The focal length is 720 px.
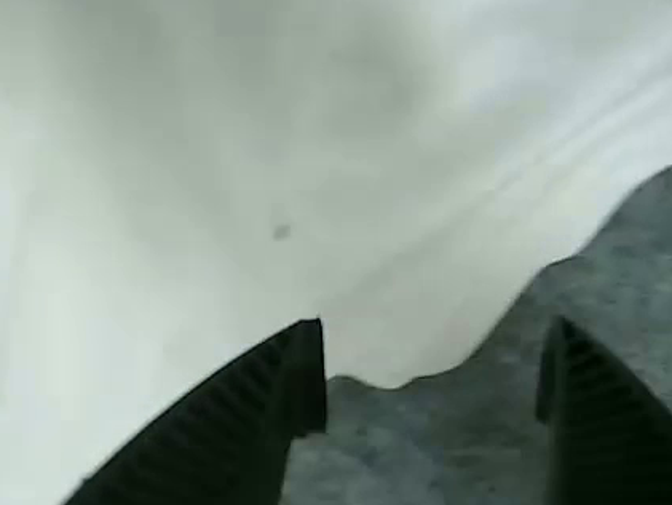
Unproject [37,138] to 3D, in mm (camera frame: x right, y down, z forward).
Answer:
(-76, -29, 187)

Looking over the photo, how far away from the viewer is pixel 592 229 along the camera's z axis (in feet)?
0.61

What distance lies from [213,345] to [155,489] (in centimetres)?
11.6

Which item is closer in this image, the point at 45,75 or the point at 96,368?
the point at 45,75

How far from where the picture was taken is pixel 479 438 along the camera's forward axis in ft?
0.71

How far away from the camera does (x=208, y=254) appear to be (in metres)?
0.20

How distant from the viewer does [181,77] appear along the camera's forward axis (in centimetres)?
17.9

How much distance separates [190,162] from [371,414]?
9.0 cm

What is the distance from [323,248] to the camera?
19.4cm

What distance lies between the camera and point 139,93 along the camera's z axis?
0.594ft

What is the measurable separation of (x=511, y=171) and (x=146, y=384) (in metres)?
0.12

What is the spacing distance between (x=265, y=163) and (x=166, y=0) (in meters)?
0.05

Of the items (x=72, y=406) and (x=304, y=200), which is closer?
(x=304, y=200)

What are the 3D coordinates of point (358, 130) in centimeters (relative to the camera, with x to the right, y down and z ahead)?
(0.6, -3.1, 18.1)

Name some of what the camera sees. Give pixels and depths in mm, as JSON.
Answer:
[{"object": "white shirt", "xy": [209, 104], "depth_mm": 181}]

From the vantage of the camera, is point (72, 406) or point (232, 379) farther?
point (72, 406)

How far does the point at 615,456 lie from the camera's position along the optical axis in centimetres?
9.2

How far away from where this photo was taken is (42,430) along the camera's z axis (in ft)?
0.73
